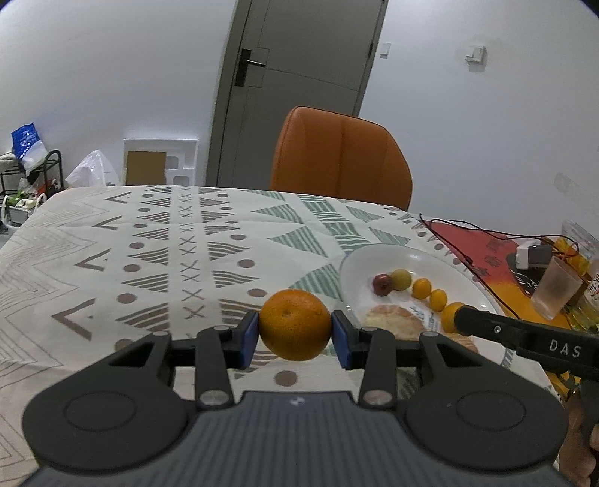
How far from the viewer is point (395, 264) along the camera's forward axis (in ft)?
1.074

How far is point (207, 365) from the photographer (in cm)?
7.4

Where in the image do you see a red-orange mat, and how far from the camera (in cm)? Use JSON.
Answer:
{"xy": [487, 251], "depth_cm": 53.6}

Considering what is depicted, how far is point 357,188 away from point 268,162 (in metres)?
0.955

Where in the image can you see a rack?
(23, 176)

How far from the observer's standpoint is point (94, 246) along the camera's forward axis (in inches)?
10.16

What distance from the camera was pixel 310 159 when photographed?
702 millimetres

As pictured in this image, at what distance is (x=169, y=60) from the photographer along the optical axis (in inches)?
44.59

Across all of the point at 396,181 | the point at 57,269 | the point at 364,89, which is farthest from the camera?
the point at 364,89

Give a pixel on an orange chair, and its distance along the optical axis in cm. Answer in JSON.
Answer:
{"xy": [341, 157], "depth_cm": 77.6}

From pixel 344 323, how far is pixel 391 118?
4.865ft

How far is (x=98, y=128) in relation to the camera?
3.904 feet

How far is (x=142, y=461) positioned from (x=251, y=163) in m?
1.687

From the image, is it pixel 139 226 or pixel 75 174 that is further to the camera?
pixel 75 174

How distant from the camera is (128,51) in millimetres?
1012

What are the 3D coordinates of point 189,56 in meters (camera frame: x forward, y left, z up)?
(1.154, 0.579, 1.048)

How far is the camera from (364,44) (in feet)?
4.392

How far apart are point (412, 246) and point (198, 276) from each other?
33.7cm

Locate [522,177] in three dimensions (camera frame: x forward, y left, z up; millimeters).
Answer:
(663, -737, 238)

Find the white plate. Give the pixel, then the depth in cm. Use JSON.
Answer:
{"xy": [423, 259], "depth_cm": 33.3}

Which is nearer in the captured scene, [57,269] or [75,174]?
[57,269]

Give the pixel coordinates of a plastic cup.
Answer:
(556, 289)
